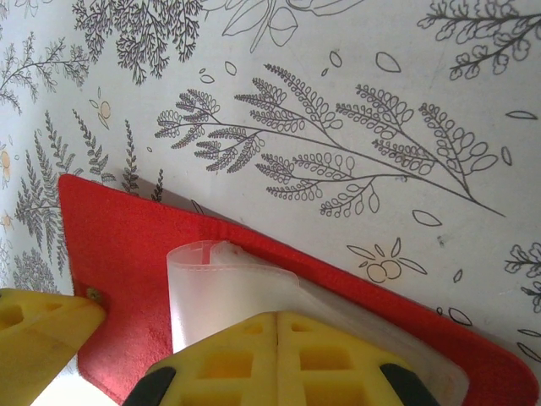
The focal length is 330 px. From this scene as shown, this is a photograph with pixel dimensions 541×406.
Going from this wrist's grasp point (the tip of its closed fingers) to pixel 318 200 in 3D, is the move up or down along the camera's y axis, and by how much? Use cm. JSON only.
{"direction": "up", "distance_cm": 3.6}

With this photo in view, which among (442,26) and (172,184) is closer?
(442,26)

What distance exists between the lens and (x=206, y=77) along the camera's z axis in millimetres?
107

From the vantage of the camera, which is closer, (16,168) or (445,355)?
(445,355)

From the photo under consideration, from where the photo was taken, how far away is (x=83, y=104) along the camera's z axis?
0.151 metres

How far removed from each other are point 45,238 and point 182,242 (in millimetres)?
132

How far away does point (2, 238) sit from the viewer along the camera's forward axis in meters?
0.240

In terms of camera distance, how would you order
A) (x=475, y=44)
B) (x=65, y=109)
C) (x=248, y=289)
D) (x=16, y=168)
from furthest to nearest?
(x=16, y=168), (x=65, y=109), (x=248, y=289), (x=475, y=44)

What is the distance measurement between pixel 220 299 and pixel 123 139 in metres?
0.081

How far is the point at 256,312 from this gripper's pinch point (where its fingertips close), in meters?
0.008

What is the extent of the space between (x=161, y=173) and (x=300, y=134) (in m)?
0.062

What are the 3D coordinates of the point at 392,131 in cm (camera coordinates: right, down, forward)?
(2.8, -1.7, 7.7)

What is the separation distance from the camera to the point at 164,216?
119 mm

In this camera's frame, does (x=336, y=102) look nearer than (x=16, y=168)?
Yes

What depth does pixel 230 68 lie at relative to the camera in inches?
3.99

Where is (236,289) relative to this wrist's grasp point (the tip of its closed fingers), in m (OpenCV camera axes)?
(-0.012, -0.009, 0.006)

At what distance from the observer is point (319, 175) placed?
0.090 metres

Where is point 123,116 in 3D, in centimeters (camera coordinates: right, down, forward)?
(-6.1, -3.6, 13.5)

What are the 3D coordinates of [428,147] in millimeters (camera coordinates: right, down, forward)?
(35, -12, 73)

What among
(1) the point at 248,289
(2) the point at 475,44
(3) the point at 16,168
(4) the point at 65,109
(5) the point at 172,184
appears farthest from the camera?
(3) the point at 16,168

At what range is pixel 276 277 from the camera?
9.4 cm

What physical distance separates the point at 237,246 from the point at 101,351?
4.25 inches

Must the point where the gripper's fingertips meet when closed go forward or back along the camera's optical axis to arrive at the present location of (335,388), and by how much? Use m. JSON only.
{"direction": "back", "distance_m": 0.035}

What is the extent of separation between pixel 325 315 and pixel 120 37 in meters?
0.128

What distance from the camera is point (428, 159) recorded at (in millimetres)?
74

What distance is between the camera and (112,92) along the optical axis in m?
0.137

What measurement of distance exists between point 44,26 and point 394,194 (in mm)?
185
